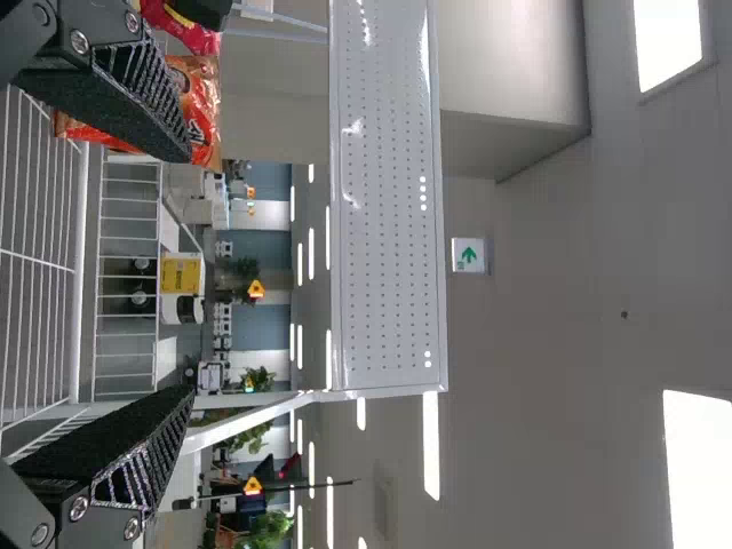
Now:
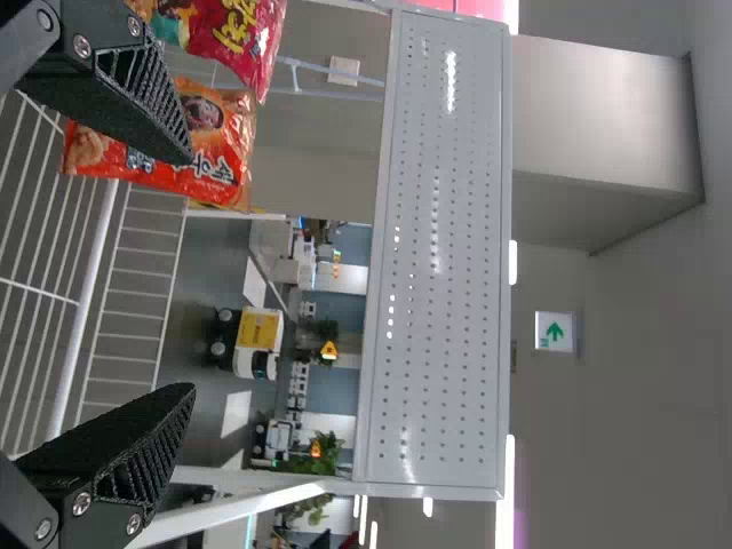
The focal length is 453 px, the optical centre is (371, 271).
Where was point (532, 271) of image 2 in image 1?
[449, 201]
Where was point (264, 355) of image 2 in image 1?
[190, 299]
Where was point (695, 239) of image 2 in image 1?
[583, 167]
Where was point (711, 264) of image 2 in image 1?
[595, 189]
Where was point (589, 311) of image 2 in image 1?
[497, 234]
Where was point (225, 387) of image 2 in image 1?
[151, 335]
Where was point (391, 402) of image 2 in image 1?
[357, 326]
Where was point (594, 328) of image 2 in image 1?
[502, 249]
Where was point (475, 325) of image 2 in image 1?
[417, 260]
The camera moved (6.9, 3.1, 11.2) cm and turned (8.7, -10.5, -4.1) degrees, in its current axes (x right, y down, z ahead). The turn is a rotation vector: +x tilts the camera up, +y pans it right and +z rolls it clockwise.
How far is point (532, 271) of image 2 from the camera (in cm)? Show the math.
In image 1: (449, 201)
Lens distortion: small
Corrected for the turn = (449, 201) rotated by (-8.7, 10.5, 4.1) degrees = (540, 278)
Disparity in x = 540 − 532 = 8 px, too small to triangulate
Estimated depth ≈ 266.9 cm
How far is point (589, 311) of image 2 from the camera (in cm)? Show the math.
In image 1: (497, 234)
Lens distortion: small
Corrected for the turn = (497, 234) rotated by (-8.7, 10.5, 4.1) degrees = (593, 316)
Disparity in y = 316 − 311 = 5 px, too small to triangulate
Estimated depth ≈ 249.8 cm
